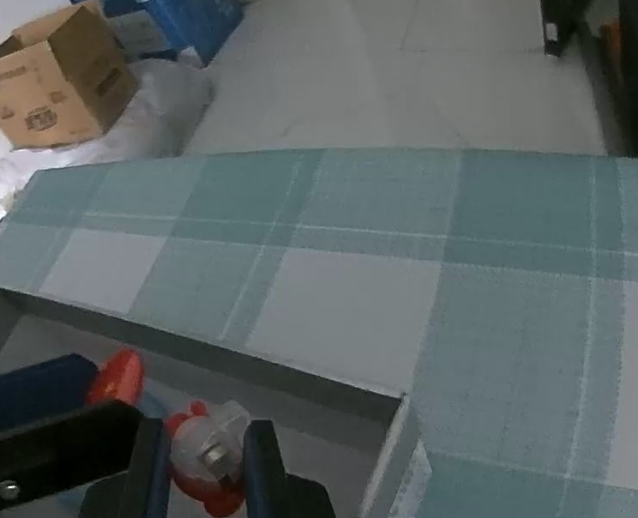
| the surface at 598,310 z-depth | 174 millimeters. |
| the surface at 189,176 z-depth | 291 millimeters. |
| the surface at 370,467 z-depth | 166 millimeters. |
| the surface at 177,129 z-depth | 1014 millimeters. |
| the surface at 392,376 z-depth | 187 millimeters. |
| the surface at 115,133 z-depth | 915 millimeters. |
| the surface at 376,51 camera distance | 1041 millimeters. |
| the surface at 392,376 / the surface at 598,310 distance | 81 millimeters. |
